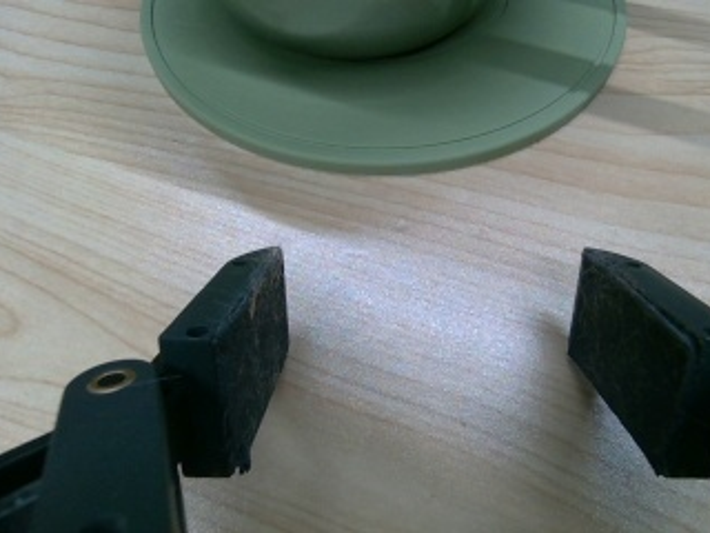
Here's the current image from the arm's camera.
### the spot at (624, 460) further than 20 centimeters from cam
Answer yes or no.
no

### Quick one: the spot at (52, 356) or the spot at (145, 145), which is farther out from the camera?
spot at (145, 145)

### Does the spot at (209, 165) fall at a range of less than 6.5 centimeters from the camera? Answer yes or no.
no

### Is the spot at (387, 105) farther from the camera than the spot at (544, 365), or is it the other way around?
spot at (387, 105)

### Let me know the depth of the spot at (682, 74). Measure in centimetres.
14.1

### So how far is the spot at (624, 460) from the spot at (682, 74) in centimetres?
12.0

